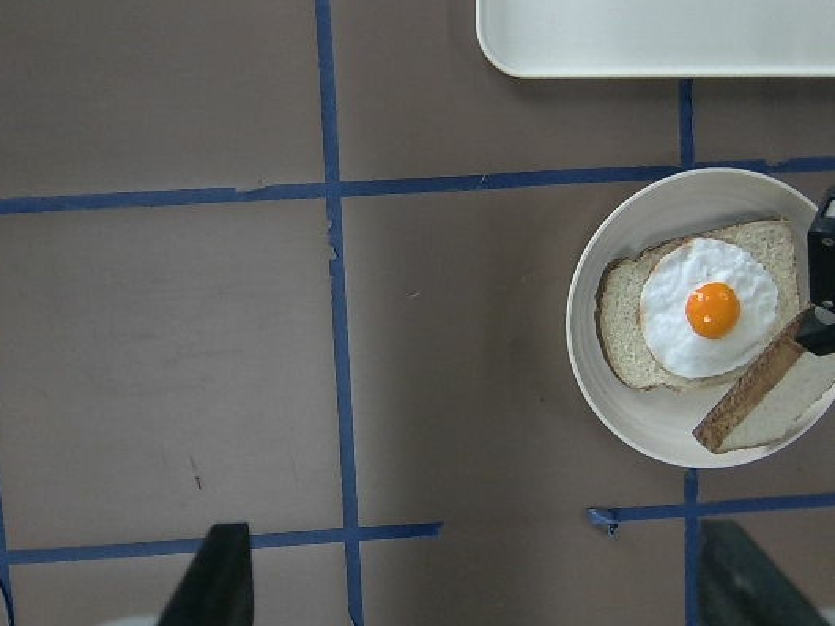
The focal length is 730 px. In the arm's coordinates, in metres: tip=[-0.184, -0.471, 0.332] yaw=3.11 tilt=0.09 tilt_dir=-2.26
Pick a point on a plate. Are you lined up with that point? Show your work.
Plate: at (709, 197)
Where the gripper would land: (406, 341)
Offset right in the picture ≈ 0.203 m
Offset up in the picture ≈ 0.093 m
Picture right, in the arm's axes = (cos(yaw), sin(yaw)) = (cos(3.11), sin(3.11)) = (-1.000, 0.032)
Picture up, in the arm's axes = (-sin(yaw), cos(yaw)) = (-0.032, -1.000)
Move = offset right × picture right + offset up × picture up = 0.203 × (-1.000, 0.032) + 0.093 × (-0.032, -1.000) = (-0.206, -0.087) m
Target = tip + move = (-0.184, -0.471) + (-0.206, -0.087) = (-0.390, -0.558) m
Length of the move = √((-0.206)² + (-0.087)²) = 0.224 m
Lined up (within 0.02 m)? 0.224 ≥ 0.02, so no
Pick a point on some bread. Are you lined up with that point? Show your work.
Bread: at (758, 413)
Where the gripper would land: (406, 341)
Offset right in the picture ≈ 0.197 m
Offset up in the picture ≈ -0.034 m
Picture right, in the arm's axes = (cos(yaw), sin(yaw)) = (cos(3.11), sin(3.11)) = (-1.000, 0.032)
Picture up, in the arm's axes = (-sin(yaw), cos(yaw)) = (-0.032, -1.000)
Move = offset right × picture right + offset up × picture up = 0.197 × (-1.000, 0.032) + (-0.034) × (-0.032, -1.000) = (-0.196, 0.040) m
Target = tip + move = (-0.184, -0.471) + (-0.196, 0.040) = (-0.380, -0.431) m
Length of the move = √((-0.196)² + 0.040²) = 0.200 m
Lined up (within 0.02 m)? 0.200 ≥ 0.02, so no
